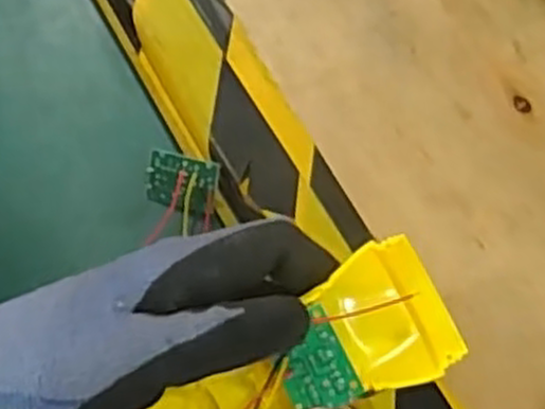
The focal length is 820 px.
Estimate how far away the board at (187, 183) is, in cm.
39.8
